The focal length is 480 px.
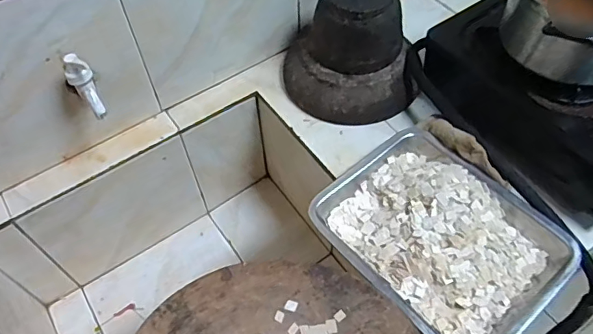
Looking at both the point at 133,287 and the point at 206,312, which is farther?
the point at 133,287

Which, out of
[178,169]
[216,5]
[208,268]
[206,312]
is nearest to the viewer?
[206,312]

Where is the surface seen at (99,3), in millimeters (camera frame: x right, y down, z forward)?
(-269, -222, 640)

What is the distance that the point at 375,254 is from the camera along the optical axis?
2.157 ft

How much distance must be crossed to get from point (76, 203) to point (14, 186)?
0.323ft

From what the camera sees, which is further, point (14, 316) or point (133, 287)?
point (133, 287)

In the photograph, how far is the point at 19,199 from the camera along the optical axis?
29.55 inches

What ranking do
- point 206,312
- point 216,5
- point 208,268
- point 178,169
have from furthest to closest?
1. point 208,268
2. point 178,169
3. point 216,5
4. point 206,312

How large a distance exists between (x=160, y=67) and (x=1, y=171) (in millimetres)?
297

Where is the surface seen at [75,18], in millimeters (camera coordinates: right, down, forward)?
(-299, -200, 633)

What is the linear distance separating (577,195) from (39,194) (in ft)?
2.659

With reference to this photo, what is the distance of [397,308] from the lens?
0.593 m

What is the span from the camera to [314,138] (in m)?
0.807

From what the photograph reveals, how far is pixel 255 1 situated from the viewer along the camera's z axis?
80.6 centimetres

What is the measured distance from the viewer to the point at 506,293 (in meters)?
0.631

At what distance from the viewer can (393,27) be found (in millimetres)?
781

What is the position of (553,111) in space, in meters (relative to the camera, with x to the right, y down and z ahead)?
(0.350, -0.076, 0.671)

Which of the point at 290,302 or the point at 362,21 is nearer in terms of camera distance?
the point at 290,302

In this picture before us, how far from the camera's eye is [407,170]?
72.4 centimetres

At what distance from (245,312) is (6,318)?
1.242 ft

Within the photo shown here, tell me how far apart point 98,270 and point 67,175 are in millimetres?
263

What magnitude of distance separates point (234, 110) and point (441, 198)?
1.369 ft

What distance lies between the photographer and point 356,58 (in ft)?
2.598
